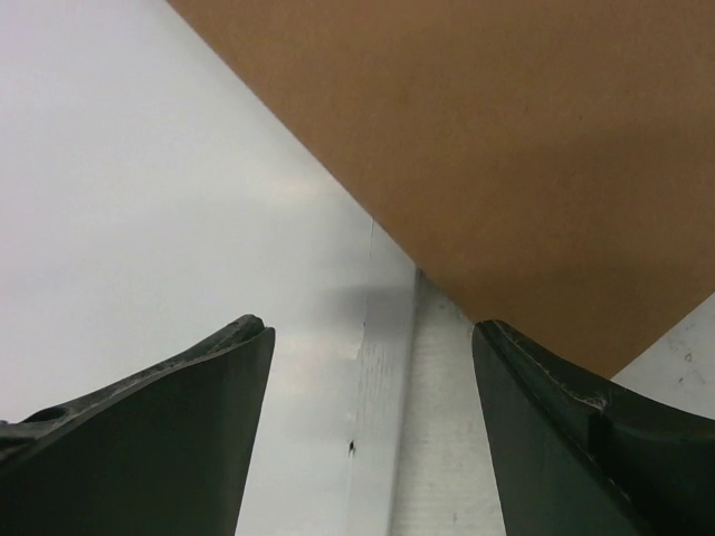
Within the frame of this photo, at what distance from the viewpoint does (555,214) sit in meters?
0.16

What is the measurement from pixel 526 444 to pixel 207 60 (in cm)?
18.2

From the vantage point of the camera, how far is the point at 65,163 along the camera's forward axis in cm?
21.6

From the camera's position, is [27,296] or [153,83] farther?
[27,296]

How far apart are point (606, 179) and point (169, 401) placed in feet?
0.48

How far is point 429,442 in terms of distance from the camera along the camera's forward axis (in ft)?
0.71

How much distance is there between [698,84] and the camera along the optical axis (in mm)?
149

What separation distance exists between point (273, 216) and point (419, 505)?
146mm

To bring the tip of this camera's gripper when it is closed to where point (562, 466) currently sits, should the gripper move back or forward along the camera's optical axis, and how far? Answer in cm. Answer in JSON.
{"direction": "back", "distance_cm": 7.0}

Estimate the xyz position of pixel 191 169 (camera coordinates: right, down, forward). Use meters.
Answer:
(-0.069, -0.041, 0.205)

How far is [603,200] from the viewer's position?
0.16m

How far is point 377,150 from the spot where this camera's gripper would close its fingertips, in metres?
0.06

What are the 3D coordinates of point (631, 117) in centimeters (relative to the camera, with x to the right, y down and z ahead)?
(9.0, -4.9, 15.3)

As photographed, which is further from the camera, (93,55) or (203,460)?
(93,55)

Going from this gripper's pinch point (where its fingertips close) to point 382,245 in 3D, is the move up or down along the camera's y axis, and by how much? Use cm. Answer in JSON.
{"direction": "up", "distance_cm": 2.7}

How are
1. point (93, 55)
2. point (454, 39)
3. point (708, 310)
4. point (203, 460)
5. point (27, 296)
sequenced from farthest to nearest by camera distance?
point (27, 296) > point (93, 55) > point (708, 310) > point (454, 39) > point (203, 460)

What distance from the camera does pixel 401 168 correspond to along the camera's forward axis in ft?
0.55

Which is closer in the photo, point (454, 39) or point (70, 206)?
point (454, 39)

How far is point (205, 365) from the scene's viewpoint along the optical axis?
10.1cm

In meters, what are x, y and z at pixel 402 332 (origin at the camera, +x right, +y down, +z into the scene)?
(0.019, 0.026, 0.198)

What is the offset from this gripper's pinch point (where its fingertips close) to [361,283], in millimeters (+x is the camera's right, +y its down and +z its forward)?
(-2, -12, 51)

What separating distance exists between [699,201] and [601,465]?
127 mm

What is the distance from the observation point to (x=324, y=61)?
16.7 centimetres

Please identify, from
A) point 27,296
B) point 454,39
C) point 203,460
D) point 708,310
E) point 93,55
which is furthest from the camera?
point 27,296

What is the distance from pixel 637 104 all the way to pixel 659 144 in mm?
15

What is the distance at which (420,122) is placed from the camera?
16.5 centimetres

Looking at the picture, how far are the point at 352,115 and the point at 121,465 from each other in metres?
0.13
